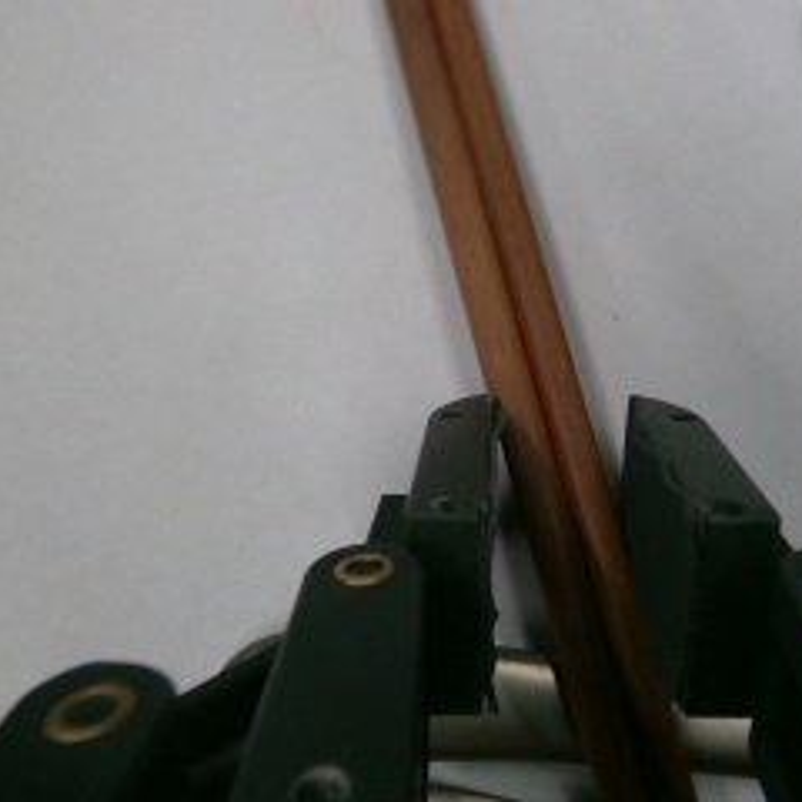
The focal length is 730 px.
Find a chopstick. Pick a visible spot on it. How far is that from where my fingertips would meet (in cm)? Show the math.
Where the fingertips would meet: pixel (544, 443), depth ~ 11.2 cm
Chopstick: pixel (626, 730), depth ~ 8.4 cm
Forward = object depth - fingertip depth = 8.4 - 11.2 = -2.8 cm
Right of the fingertips ~ 0.7 cm
Down from the fingertips ~ 3.2 cm
Straight-line distance = sqrt(forward**2 + right**2 + down**2) = sqrt((-2.8)**2 + 0.7**2 + 3.2**2) = 4.3 cm
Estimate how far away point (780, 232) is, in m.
0.122
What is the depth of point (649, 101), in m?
0.130
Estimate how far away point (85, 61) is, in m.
0.136
